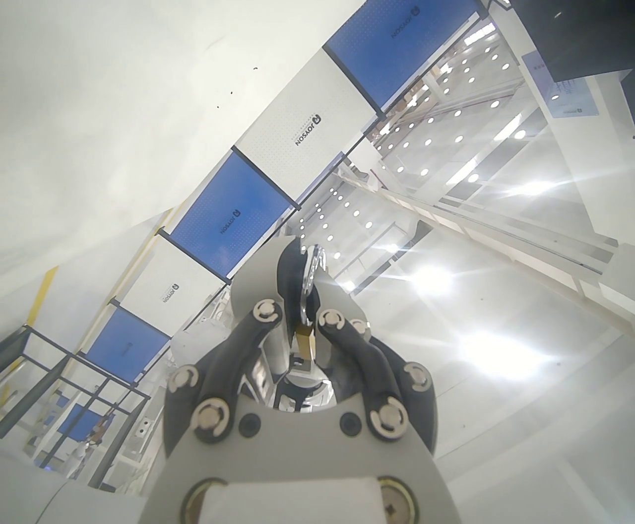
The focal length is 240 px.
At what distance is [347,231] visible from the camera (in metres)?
9.114

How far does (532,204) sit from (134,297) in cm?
826.7

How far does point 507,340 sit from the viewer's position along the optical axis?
5558 millimetres

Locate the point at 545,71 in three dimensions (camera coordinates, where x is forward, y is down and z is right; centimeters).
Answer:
(222.6, -205.0, 255.0)

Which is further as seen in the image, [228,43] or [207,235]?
[207,235]

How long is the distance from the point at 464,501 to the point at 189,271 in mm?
7569

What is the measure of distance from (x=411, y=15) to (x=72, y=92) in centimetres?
347.1

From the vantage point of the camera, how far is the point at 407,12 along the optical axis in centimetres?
224.3

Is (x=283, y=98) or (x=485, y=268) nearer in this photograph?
(x=283, y=98)

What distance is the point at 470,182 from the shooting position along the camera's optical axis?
663.2 centimetres

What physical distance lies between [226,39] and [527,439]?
7602 mm

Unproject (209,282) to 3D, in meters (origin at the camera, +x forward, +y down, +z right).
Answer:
(3.526, 0.308, -1.484)

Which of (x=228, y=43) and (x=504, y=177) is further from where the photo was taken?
(x=504, y=177)

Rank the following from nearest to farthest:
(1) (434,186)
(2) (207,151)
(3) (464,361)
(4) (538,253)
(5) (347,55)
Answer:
(2) (207,151) → (5) (347,55) → (4) (538,253) → (3) (464,361) → (1) (434,186)

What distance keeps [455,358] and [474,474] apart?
8.532ft

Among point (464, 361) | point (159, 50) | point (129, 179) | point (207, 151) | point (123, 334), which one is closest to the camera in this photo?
point (159, 50)

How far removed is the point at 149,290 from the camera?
354.7 centimetres

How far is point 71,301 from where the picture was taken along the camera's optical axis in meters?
2.318

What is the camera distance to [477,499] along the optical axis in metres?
4.667

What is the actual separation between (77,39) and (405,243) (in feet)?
30.444

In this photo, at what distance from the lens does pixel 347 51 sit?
241.2 cm

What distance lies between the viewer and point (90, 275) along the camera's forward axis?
2286mm

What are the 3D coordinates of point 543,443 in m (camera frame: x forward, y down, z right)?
(4.351, 3.763, 4.883)
